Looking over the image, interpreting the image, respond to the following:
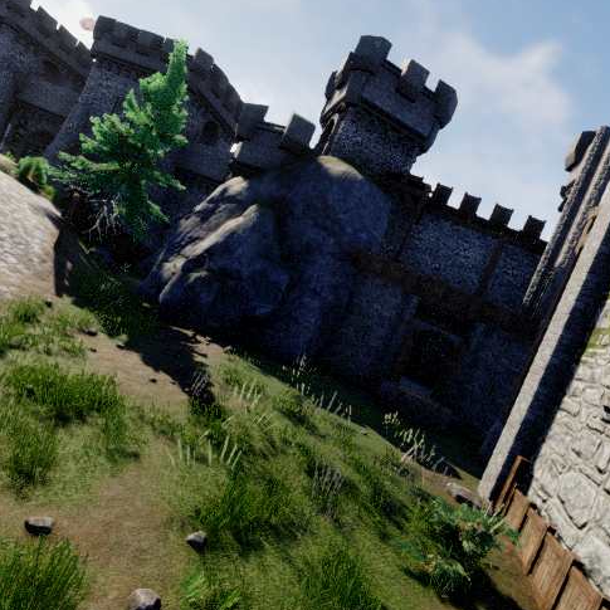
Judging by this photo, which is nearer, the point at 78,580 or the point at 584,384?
the point at 78,580

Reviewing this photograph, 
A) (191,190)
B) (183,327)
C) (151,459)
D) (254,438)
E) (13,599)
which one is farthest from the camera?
(191,190)

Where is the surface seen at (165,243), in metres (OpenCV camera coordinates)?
(-6.80, -3.07, 19.93)

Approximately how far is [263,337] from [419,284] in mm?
7438

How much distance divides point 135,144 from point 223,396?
1532 centimetres

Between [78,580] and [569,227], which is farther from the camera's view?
[569,227]

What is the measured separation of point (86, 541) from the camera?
4515 millimetres

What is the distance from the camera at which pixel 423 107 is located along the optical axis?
2314 cm

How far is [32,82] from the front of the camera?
1591 inches

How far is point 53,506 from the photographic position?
4.80m

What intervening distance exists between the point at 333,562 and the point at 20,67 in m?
52.2

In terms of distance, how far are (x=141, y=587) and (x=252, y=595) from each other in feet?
4.04

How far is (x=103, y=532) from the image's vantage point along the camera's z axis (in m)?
4.72

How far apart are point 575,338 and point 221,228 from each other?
14069 mm

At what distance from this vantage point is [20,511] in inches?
179

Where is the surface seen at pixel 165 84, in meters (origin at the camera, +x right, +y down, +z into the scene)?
(-6.51, -10.36, 18.85)

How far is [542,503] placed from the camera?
839 centimetres

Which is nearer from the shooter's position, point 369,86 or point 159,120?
point 159,120

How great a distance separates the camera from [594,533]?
652 cm

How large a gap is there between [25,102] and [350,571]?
50784 mm

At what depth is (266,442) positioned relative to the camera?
8539 millimetres

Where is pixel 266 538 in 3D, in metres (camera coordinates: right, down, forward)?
(-0.53, 3.25, 5.74)

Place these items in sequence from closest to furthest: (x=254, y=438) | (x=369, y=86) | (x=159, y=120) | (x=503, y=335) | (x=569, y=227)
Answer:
(x=254, y=438), (x=503, y=335), (x=159, y=120), (x=569, y=227), (x=369, y=86)
